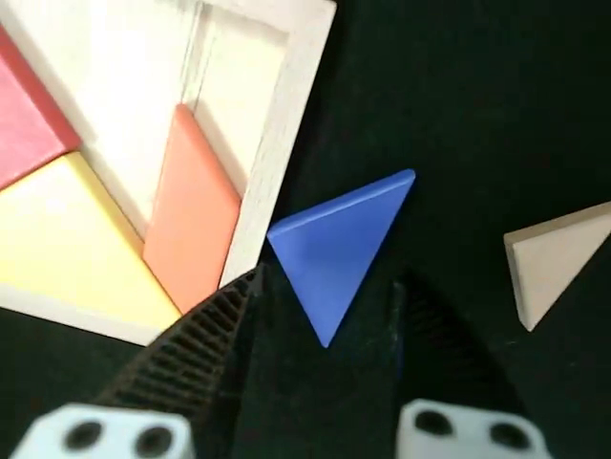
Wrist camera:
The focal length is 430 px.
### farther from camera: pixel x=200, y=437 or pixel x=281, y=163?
pixel x=281, y=163

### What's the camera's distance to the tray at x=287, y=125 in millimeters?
122

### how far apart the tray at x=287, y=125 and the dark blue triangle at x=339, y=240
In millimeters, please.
38

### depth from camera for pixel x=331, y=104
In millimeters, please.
128

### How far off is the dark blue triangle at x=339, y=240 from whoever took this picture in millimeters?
132

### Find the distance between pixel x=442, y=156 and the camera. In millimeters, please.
133

